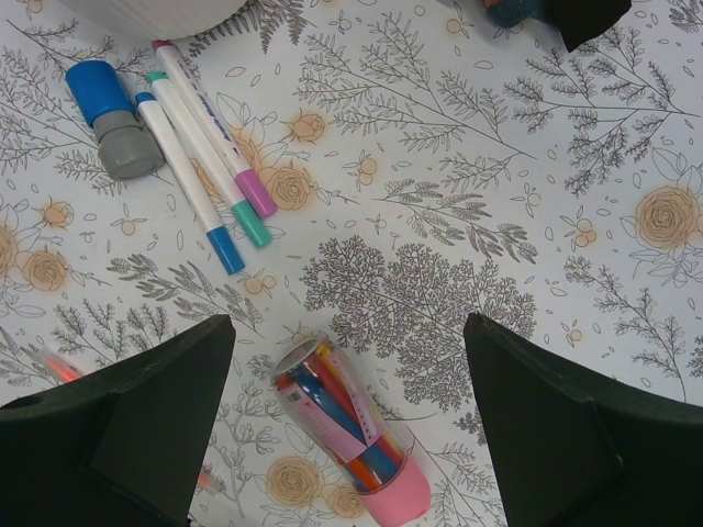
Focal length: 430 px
Tell me the distance from the viewpoint to the surface at (370, 468).
25.7 cm
Tell me how far into the scene the surface at (55, 214) sits, measured from the camera.
27.8 cm
Along the viewing direction, how far away is the surface at (684, 233)?
27.1 cm
